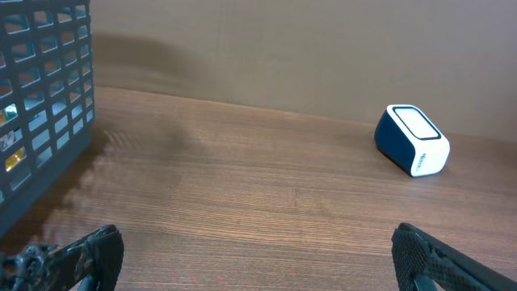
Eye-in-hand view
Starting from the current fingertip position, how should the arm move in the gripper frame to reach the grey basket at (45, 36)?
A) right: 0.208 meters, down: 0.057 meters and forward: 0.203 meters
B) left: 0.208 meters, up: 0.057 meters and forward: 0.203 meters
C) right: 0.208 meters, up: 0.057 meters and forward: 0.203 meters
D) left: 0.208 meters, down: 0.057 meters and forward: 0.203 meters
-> B)
